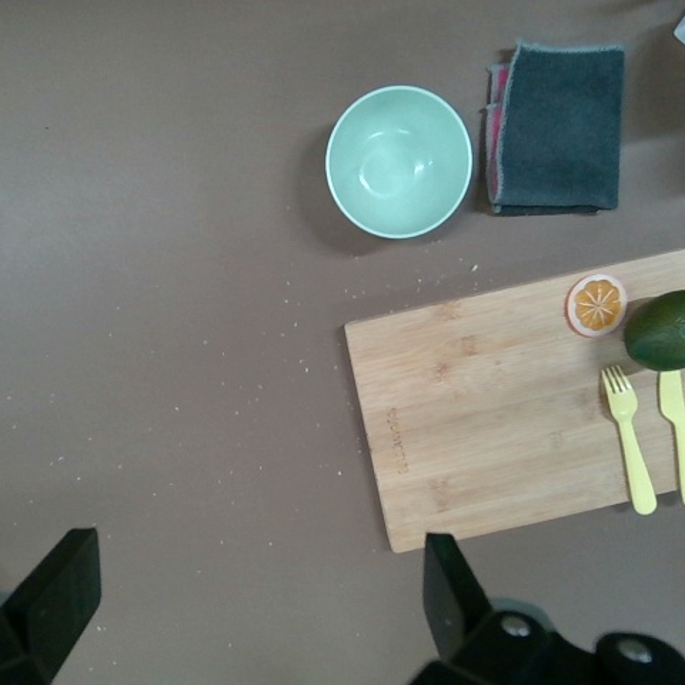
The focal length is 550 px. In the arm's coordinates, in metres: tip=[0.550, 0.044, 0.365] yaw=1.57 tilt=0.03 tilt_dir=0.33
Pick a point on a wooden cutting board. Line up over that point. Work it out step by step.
Wooden cutting board: pixel (491, 428)
Spot straight below the gripper: (283, 351)
Gap right in the image ≈ 0.198 m
Gap up in the image ≈ -0.078 m
Image right, in the arm's axes = (cos(yaw), sin(yaw)) = (cos(1.57), sin(1.57)) = (0.001, 1.000)
Image up, in the arm's axes = (-sin(yaw), cos(yaw)) = (-1.000, 0.001)
Move = gap right × image right + gap up × image up = 0.198 × (0.001, 1.000) + (-0.078) × (-1.000, 0.001) = (0.078, 0.198) m
Target = tip + move = (0.550, 0.044) + (0.078, 0.198) = (0.628, 0.242) m
Length of the move = √(0.078² + 0.198²) = 0.213 m
Lined up before the move (within 0.02 m)? 0.213 ≥ 0.02, so no
